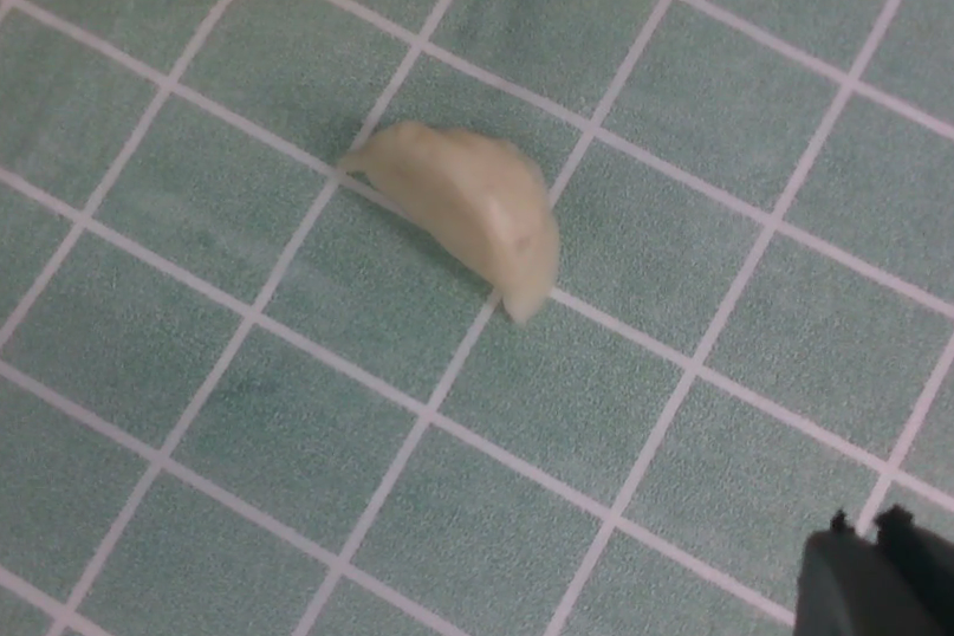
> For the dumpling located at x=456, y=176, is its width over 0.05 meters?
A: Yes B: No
B
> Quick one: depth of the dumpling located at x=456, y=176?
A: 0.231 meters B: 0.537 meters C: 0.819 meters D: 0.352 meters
A
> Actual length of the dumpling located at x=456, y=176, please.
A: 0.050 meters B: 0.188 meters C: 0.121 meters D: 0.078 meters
A
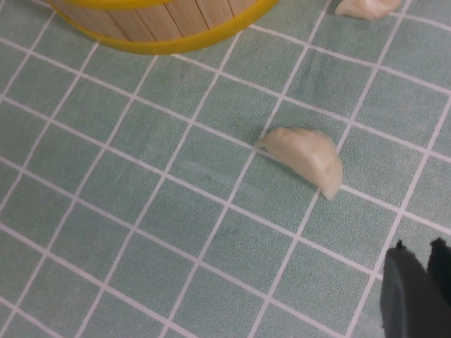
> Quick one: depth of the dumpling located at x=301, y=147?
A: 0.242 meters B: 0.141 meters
A
